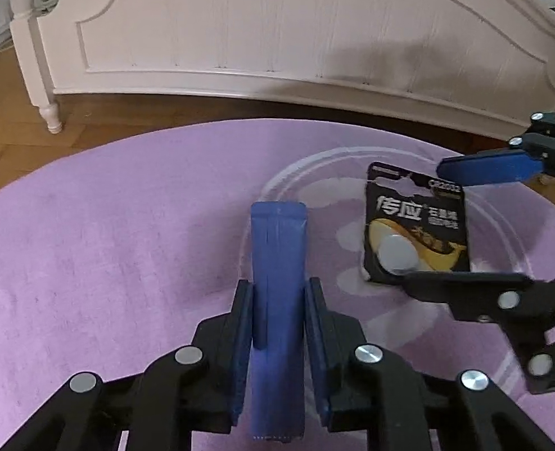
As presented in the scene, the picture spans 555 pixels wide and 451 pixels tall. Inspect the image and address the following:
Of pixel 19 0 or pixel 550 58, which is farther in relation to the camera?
pixel 550 58

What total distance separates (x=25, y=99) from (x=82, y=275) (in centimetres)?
150.1

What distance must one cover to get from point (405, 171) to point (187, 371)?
151 mm

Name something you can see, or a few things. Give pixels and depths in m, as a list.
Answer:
- flat blue packet (279,274): 0.124 m
- cream bed (287,16): 0.741 m

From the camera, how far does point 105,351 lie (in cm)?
11.3

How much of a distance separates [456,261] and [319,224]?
71 millimetres

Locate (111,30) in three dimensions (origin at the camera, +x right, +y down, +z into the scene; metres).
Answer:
(-0.454, -0.520, 0.751)

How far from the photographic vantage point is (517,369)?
4.83 inches

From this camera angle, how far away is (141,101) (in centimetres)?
112.5

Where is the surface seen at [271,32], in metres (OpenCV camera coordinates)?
(-0.015, -0.486, 0.782)

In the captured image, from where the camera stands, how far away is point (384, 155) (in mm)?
185

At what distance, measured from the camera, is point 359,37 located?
780mm

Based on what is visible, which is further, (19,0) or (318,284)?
(19,0)

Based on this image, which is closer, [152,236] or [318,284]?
[318,284]

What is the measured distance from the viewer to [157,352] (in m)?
0.117

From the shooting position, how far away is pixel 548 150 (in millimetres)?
128

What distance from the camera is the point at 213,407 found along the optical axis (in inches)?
2.72

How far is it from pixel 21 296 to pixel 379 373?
140mm
